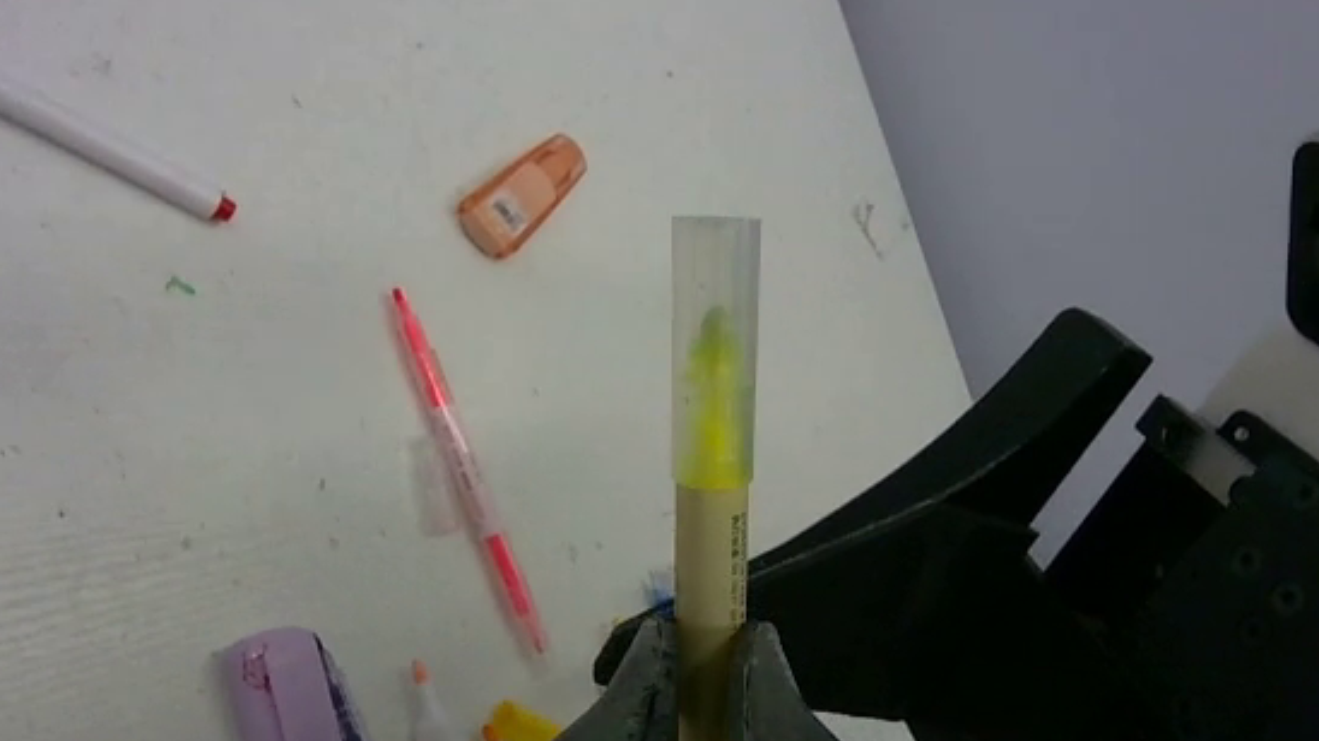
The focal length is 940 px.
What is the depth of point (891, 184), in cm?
74.4
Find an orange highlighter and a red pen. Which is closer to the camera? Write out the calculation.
Orange highlighter: at (509, 208), depth ~ 36.9 cm
Red pen: at (429, 378), depth ~ 32.6 cm
Depths: 32.6 < 36.9
Answer: red pen
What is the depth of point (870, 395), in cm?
60.9
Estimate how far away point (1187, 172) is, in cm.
69.7
